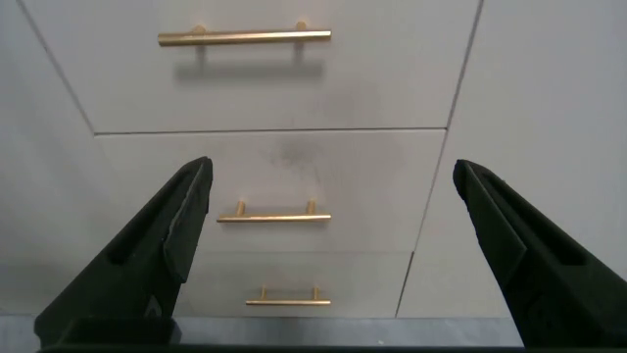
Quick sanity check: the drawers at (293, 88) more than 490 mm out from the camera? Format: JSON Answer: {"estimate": false}
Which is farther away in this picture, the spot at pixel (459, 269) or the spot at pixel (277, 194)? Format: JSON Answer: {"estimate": "spot at pixel (459, 269)"}
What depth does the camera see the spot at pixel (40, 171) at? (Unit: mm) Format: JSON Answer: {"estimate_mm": 394}
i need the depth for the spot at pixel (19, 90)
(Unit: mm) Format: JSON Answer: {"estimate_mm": 318}
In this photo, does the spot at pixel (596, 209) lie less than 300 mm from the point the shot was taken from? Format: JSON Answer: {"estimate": false}
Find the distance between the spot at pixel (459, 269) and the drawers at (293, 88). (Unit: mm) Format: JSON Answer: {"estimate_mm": 439}
